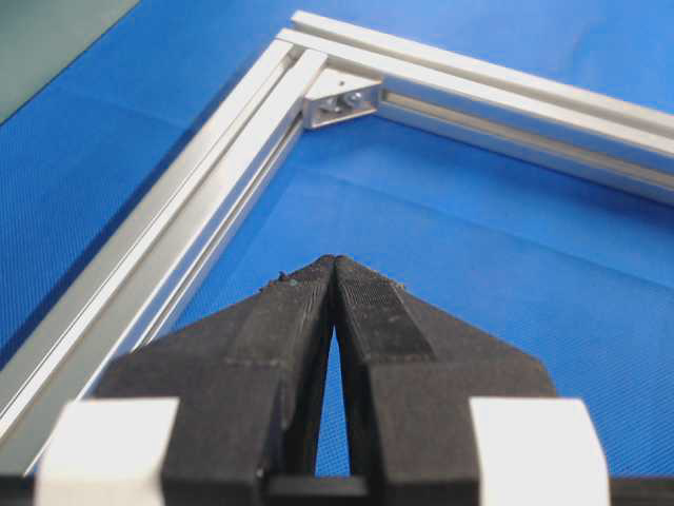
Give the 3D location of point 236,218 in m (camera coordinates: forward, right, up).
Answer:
(0.270, -0.036, 0.012)

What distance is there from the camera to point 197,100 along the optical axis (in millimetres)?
328

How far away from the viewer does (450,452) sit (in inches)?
2.49

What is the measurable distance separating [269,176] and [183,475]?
0.235 metres

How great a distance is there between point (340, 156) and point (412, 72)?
0.049 m

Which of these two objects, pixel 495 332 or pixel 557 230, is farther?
pixel 557 230

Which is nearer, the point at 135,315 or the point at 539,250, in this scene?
the point at 135,315

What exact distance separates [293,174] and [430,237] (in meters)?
0.067

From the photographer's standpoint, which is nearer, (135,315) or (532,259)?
(135,315)

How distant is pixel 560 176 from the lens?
0.993ft

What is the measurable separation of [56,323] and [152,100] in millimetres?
146

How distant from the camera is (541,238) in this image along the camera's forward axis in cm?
27.8

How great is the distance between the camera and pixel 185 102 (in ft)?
1.069

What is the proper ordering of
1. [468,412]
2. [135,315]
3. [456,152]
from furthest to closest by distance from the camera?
[456,152], [135,315], [468,412]

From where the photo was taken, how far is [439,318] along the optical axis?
0.096 meters

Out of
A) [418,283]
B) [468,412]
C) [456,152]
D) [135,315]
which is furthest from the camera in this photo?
[456,152]

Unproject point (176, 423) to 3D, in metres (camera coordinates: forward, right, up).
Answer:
(0.067, -0.015, -0.017)

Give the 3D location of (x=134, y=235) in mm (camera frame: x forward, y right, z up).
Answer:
(240, -68, 5)

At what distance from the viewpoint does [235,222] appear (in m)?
0.270

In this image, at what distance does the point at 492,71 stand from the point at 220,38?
0.150 meters

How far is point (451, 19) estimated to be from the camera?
15.20 inches

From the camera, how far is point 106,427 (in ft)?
0.216

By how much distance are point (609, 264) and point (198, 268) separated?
0.164m
